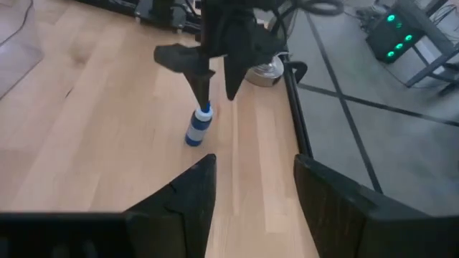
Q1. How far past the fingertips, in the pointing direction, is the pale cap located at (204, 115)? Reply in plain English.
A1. In the pointing direction, the distance still to close between the jaws and the pale cap located at (204, 115) is 269 millimeters.

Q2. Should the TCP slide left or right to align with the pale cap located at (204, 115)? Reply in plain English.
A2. Compared with the jaws, the pale cap located at (204, 115) is off to the left.

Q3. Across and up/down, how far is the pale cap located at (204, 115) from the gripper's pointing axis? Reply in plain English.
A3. In the gripper's frame, pointing the fingers straight at the pale cap located at (204, 115) calls for a shift of 52 millimeters left and 59 millimeters down.

